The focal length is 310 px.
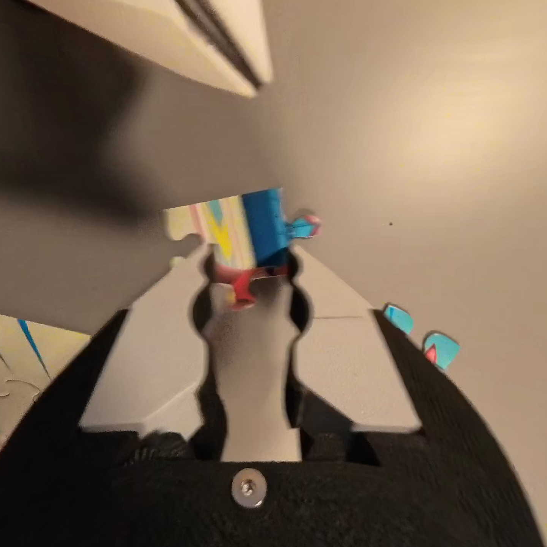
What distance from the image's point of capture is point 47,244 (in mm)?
150

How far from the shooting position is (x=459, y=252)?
0.162 metres

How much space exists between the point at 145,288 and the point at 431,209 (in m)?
0.151

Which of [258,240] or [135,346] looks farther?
[258,240]

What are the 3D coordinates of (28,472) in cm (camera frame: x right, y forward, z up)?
(-4.5, 5.3, -3.6)

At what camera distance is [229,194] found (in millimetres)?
154

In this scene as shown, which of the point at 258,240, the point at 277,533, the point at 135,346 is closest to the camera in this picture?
the point at 277,533

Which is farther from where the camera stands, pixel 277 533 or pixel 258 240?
pixel 258 240

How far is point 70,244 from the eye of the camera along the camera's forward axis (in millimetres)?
151

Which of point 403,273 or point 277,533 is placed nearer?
point 277,533

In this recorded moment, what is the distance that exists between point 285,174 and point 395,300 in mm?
85

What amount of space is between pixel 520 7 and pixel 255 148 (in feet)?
0.458

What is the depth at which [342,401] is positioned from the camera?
0.069m

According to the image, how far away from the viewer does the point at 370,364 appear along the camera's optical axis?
0.078 meters

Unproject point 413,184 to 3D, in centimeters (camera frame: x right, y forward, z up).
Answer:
(6.8, 15.8, 4.5)

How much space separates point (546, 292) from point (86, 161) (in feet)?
0.792

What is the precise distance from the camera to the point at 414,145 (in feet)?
0.513

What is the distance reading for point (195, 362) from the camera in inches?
2.98

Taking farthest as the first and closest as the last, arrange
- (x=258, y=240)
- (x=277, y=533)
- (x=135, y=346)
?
1. (x=258, y=240)
2. (x=135, y=346)
3. (x=277, y=533)

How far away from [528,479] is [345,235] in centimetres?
16.2

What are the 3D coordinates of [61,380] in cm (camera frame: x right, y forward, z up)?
(-5.1, 6.9, -2.5)

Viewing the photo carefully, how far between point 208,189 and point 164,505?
133mm

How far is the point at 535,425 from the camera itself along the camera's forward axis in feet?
0.560
